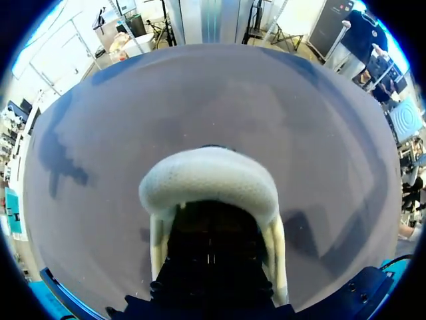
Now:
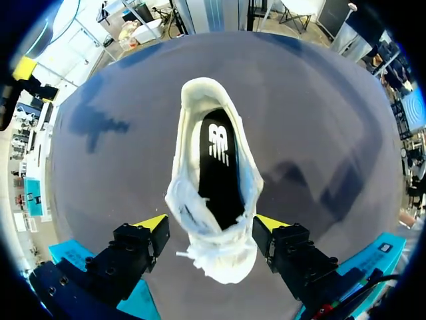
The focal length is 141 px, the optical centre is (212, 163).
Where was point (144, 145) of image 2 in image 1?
[106, 212]
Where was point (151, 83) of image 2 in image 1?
[119, 111]
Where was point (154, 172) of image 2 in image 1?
[125, 254]
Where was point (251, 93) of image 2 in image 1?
[269, 139]
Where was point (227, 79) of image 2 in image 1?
[233, 112]
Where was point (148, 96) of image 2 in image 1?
[112, 132]
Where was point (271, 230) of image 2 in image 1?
on the gripper
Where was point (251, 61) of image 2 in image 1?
[264, 86]
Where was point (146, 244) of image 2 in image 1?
on the gripper
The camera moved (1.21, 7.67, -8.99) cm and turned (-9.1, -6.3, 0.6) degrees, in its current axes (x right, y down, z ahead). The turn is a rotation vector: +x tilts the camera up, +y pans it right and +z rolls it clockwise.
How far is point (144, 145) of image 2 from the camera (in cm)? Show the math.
Same point in image 1: (106, 212)
Lens distortion: too large to triangulate
Estimated depth ≈ 25.0 cm
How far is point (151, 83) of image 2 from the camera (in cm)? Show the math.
Same point in image 1: (119, 111)
Lens distortion: too large to triangulate
Estimated depth ≈ 26.6 cm
